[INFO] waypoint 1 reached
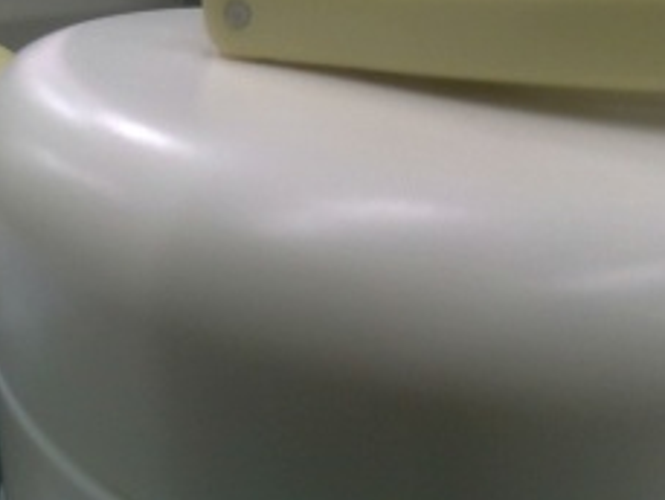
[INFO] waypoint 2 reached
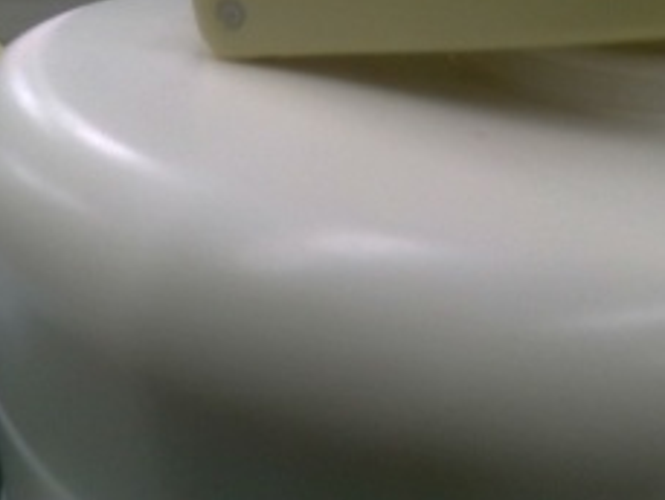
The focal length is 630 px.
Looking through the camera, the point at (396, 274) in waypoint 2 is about 2 in away.
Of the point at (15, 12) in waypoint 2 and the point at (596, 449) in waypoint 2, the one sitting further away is the point at (15, 12) in waypoint 2.
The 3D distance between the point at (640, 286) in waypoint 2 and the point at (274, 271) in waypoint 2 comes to 1 in.
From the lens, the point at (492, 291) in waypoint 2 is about 2 in away.
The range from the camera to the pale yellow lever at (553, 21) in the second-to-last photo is 2 in.
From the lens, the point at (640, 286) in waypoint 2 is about 2 in away.
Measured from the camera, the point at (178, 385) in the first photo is 2 in away.
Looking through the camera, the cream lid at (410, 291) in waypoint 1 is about 2 in away.
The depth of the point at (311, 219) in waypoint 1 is 2 in.
